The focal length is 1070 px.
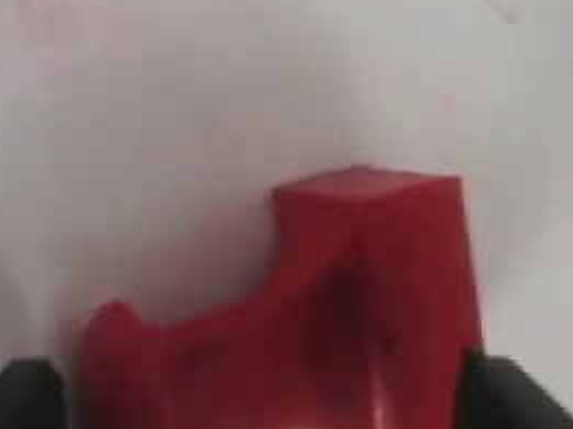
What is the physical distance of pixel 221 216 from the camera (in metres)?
0.147

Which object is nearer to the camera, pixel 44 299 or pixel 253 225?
pixel 44 299

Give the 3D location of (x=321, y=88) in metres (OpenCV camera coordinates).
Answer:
(0.005, -0.019, 0.158)

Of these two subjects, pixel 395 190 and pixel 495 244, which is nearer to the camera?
pixel 395 190

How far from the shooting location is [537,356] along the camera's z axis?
0.637 ft

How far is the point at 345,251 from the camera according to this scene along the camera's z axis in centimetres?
13.8

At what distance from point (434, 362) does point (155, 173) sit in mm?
44

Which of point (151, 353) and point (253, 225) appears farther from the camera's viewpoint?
point (253, 225)

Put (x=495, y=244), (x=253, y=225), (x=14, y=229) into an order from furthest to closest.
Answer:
1. (x=495, y=244)
2. (x=253, y=225)
3. (x=14, y=229)

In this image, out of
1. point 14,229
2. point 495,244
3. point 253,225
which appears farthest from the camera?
point 495,244

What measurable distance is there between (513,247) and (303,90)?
0.055 metres

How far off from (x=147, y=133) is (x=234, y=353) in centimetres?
3.0

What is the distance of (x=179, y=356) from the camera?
12.9 centimetres

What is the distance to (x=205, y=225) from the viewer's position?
14.6 cm

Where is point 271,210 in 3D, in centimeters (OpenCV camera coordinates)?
(-0.2, -0.1, 15.3)

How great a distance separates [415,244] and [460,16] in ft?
0.183

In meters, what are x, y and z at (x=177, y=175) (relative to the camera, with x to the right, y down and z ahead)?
(-0.014, -0.005, 0.142)

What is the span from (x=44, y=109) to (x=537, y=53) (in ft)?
0.324

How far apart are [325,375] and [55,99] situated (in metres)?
0.050

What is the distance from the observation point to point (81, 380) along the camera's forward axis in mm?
133

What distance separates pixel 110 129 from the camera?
135 mm

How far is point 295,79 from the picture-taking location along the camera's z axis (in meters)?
0.155

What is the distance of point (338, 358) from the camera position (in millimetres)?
142
